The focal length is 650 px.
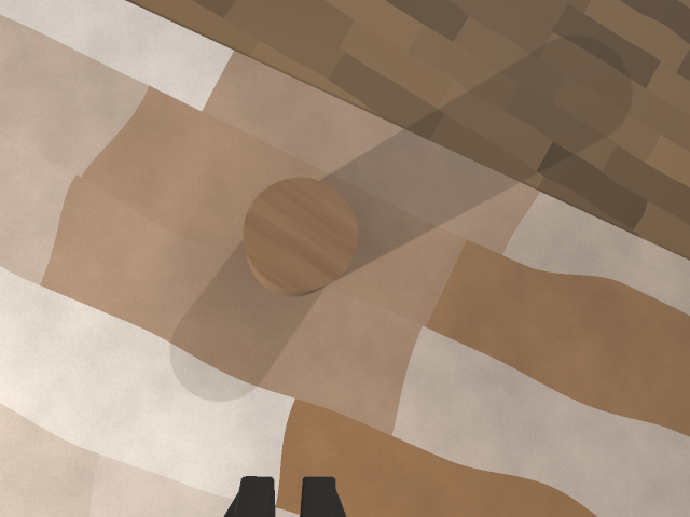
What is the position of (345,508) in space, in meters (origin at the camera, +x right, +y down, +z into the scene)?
(0.000, 0.114, 0.297)

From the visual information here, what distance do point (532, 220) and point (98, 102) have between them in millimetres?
213

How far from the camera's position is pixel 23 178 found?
29.3 cm

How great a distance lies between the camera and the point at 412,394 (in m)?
0.31

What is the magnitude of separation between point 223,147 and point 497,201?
0.13 meters

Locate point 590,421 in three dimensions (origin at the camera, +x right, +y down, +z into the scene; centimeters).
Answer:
(11.8, 7.9, 31.6)

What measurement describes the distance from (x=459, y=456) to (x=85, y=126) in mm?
230

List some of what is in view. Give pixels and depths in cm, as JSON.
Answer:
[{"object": "cylinder", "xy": [299, 236], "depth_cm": 24.9}]

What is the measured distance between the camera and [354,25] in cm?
32.1

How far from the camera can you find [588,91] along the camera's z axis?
1.092ft

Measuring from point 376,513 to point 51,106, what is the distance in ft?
0.78

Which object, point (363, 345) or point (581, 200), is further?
point (581, 200)

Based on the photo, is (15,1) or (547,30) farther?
(547,30)

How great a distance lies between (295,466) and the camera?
29.6 centimetres

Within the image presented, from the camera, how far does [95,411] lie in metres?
0.29

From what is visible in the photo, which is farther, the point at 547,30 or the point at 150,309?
the point at 547,30

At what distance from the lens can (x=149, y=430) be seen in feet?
0.95

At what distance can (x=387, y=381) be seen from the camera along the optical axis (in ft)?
1.00
